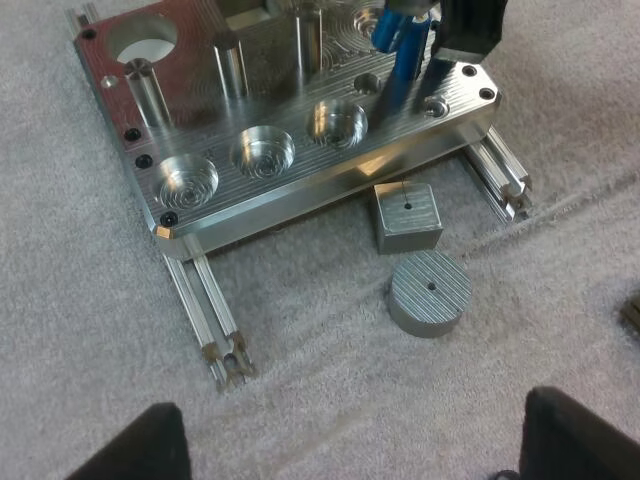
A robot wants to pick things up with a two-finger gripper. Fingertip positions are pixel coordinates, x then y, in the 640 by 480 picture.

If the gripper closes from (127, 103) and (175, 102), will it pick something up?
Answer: Yes

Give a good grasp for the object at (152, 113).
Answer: [[120, 111], [180, 92]]

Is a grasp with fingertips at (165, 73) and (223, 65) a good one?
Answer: No

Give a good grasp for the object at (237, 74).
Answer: [[203, 79], [261, 70]]

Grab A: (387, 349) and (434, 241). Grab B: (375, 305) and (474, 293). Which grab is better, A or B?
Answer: B

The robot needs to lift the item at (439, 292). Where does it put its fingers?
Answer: [[375, 278], [477, 321]]

